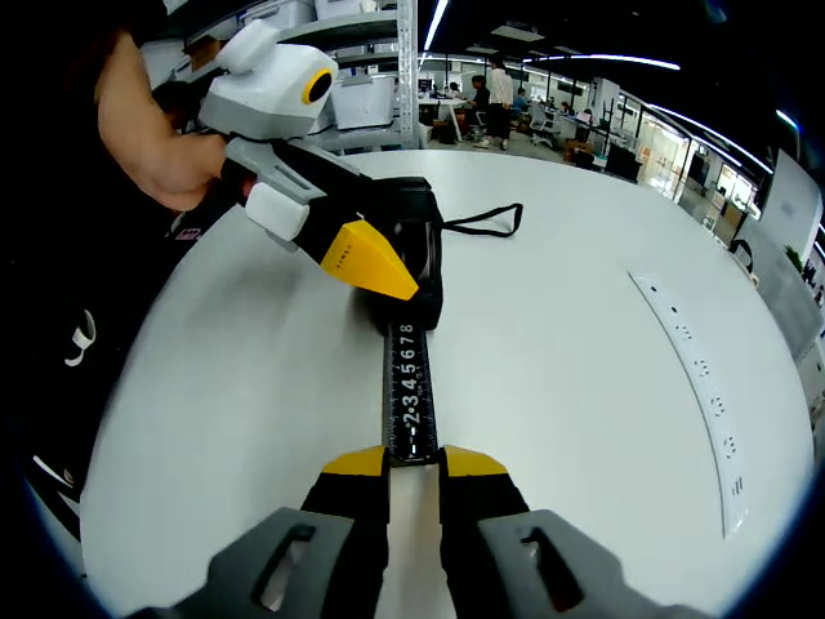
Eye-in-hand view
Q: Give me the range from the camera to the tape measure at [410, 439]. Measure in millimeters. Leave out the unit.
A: 114
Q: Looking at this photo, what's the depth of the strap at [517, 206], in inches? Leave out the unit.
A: 10.0
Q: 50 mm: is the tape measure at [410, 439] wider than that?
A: No.
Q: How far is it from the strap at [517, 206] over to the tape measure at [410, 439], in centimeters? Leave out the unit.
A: 24.6
